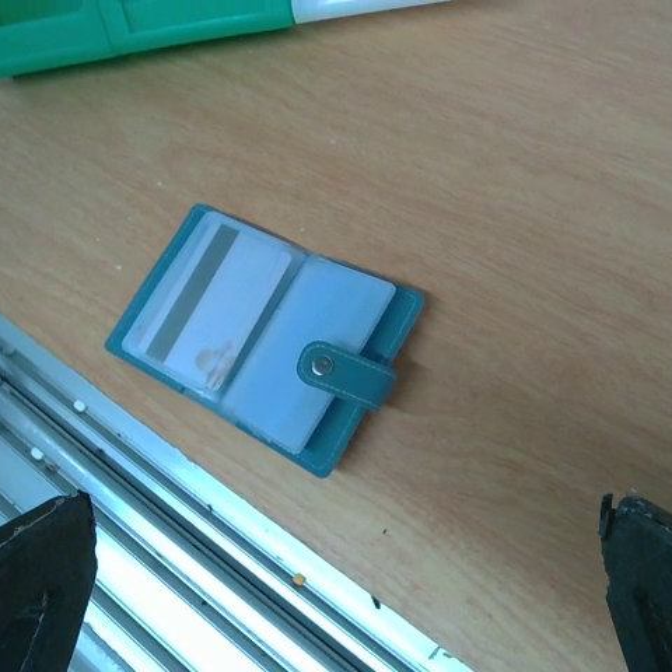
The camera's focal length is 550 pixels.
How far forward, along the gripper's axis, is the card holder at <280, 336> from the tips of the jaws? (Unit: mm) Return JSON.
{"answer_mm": 187}
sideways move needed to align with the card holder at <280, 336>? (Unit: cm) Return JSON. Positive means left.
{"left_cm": 3.5}
